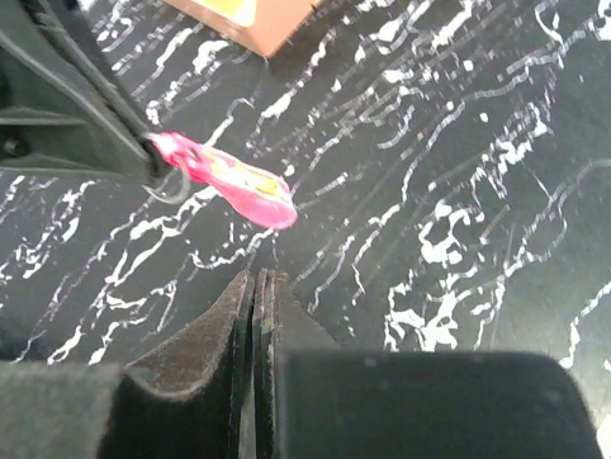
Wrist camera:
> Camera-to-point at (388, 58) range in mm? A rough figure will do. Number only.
400
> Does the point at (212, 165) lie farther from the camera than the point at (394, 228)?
Nope.
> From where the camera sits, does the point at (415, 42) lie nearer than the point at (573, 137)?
Nope.
